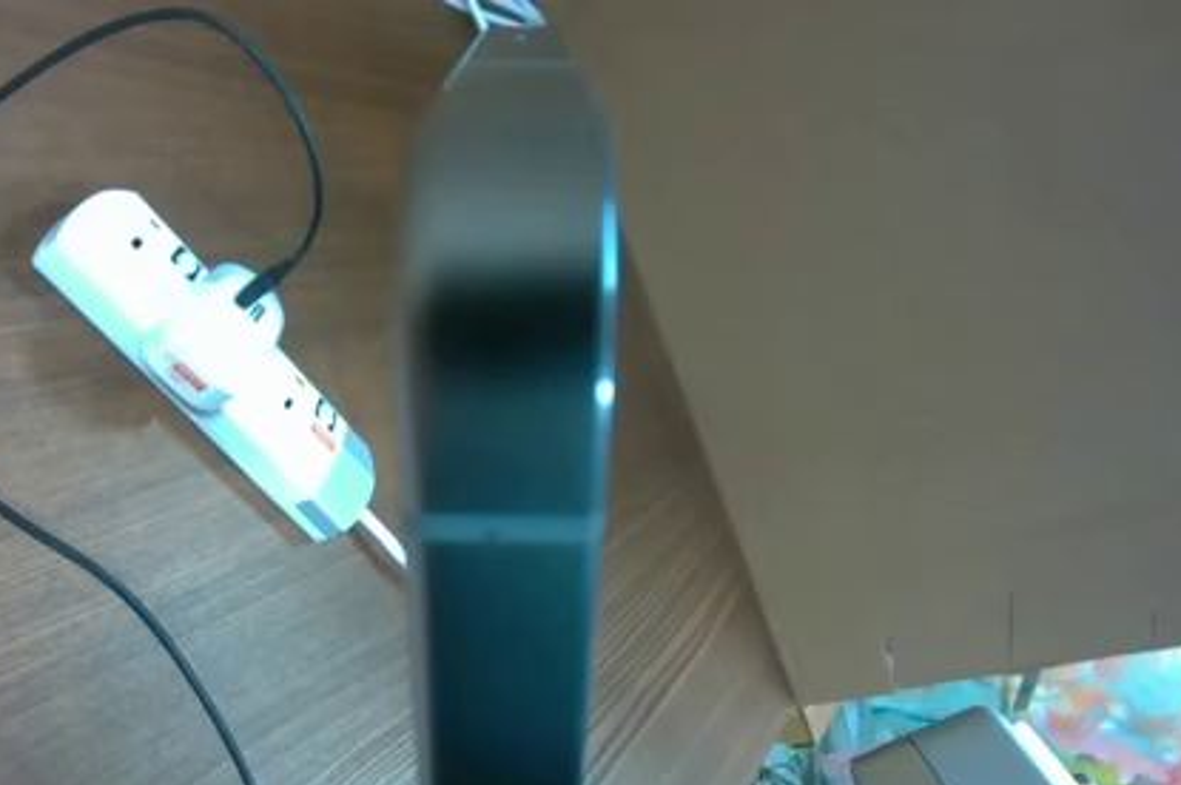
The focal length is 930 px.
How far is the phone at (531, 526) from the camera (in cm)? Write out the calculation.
Physical size ≈ 1.0 cm
Edges: (411, 526), (601, 526)
Size in the image = 601 - 411 = 190 px
Depth = focal length · physical size / size in the image = 930 · 1.0 / 190 = 4.9 cm
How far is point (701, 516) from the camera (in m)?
0.915
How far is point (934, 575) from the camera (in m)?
0.872
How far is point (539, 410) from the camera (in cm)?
4.8
